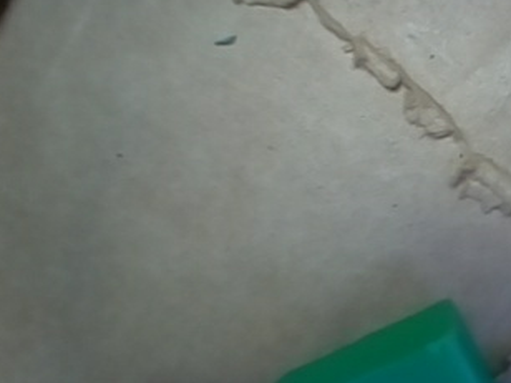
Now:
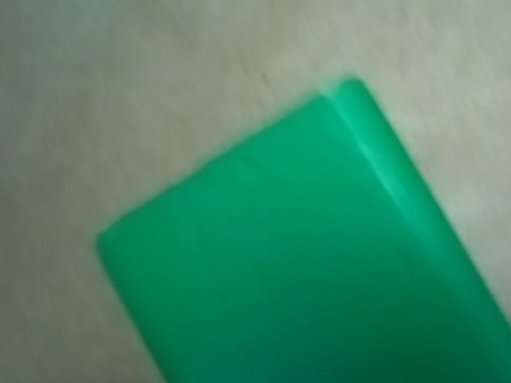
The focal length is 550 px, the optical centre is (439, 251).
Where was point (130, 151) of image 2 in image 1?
[158, 306]
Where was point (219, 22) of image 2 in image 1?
[203, 211]
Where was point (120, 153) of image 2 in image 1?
[151, 308]
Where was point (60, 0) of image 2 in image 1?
[87, 202]
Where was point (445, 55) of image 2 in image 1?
[365, 220]
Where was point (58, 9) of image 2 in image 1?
[87, 208]
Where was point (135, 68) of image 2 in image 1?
[150, 249]
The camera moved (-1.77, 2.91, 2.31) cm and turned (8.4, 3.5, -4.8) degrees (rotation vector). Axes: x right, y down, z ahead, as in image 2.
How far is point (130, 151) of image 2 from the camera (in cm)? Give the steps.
In image 1: (158, 306)
Lens distortion: too large to triangulate
Depth by eye ≈ 6.1 cm
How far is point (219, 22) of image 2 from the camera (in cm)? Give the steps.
In image 1: (203, 211)
Lens distortion: too large to triangulate
Depth by eye ≈ 6.2 cm
